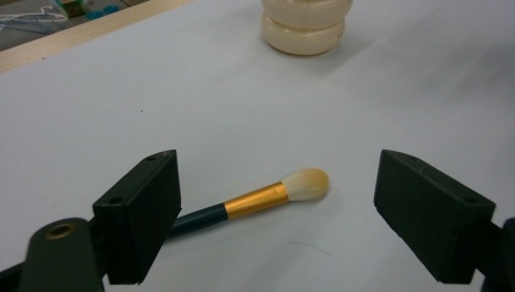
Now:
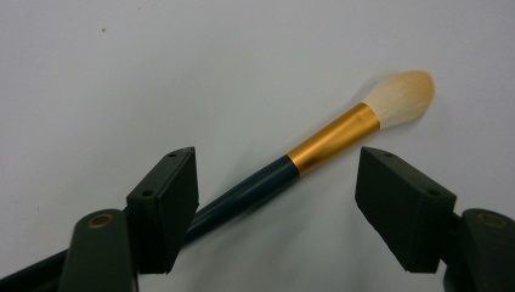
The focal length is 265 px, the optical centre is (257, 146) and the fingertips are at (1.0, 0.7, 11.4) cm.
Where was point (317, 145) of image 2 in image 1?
[245, 201]
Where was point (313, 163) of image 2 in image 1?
[239, 212]
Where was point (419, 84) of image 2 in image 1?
[314, 175]
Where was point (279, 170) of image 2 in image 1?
[215, 211]
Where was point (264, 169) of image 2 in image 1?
[205, 208]
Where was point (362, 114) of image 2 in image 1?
[278, 189]
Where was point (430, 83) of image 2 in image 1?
[325, 178]
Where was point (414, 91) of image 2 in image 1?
[310, 179]
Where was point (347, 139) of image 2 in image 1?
[265, 202]
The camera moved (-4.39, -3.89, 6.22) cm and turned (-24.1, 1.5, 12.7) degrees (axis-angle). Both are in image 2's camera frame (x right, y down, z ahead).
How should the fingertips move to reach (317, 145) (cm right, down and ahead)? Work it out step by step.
Match in image 1: (245, 201)
Lens distortion: small
Corrected for the turn = (245, 201) rotated by (24.1, -1.5, -12.7) degrees = (238, 91)
Shift in x = 238 - 317 = -79 px
Pixels from centre = 238 - 257 = -19 px
Depth = (focal length · move right - pixels from centre · move ahead) / shift = (265 · (-4.39) - (-19) · 6.22) / (-79) = (-1163.35 - (-118.18)) / (-79) = -1045.17 / (-79) = 13.2 cm
Right of the camera = (x - centre x) · depth / focal length = (317 - 257) · 13.2 / 265 = 3.0 cm
Down from the camera = (y - centre y) · depth / focal length = (145 - 146) · 13.2 / 265 = 0.0 cm
From the fingertips = (right, down, depth) - fingertips = (3.0, 0.0, 13.2) - (1.0, 0.7, 11.4) = (2.0, -0.7, 1.8) cm
If I closed now, would that point be between the fingertips? no
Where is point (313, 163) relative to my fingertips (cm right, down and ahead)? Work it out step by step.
Match in image 1: (239, 212)
Lens distortion: small
Corrected for the turn = (239, 212) rotated by (24.1, -1.5, -12.7) degrees = (235, 103)
Shift in x = 235 - 313 = -78 px
Pixels from centre = 235 - 257 = -22 px
Depth = (focal length · move right - pixels from centre · move ahead) / shift = (265 · (-4.39) - (-22) · 6.22) / (-78) = (-1163.35 - (-136.84)) / (-78) = -1026.51 / (-78) = 13.2 cm
Right of the camera = (x - centre x) · depth / focal length = (313 - 257) · 13.2 / 265 = 2.8 cm
Down from the camera = (y - centre y) · depth / focal length = (163 - 146) · 13.2 / 265 = 0.8 cm
From the fingertips = (right, down, depth) - fingertips = (2.8, 0.8, 13.2) - (1.0, 0.7, 11.4) = (1.8, 0.1, 1.8) cm
If I closed now, would that point be between the fingertips? no
